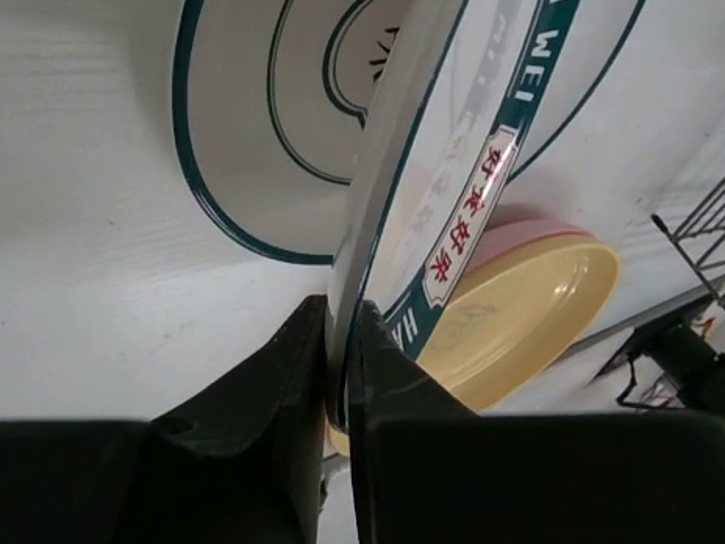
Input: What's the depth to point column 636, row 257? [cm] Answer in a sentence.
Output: Point column 636, row 257 has a depth from the camera of 51 centimeters.
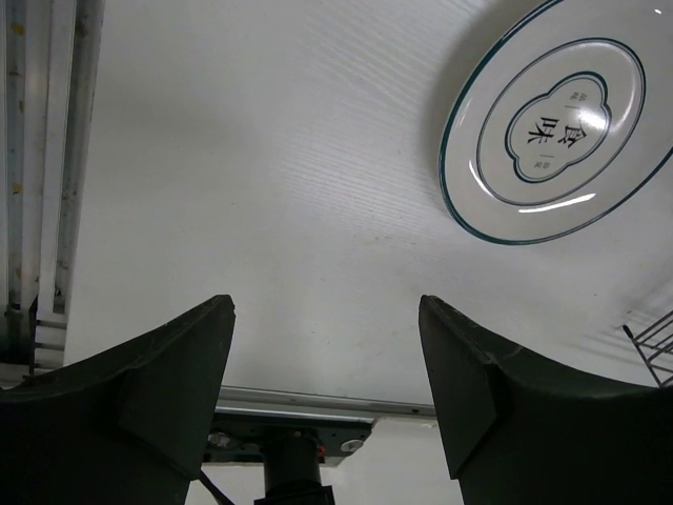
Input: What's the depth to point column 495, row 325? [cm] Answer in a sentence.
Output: Point column 495, row 325 has a depth from the camera of 42 centimeters.
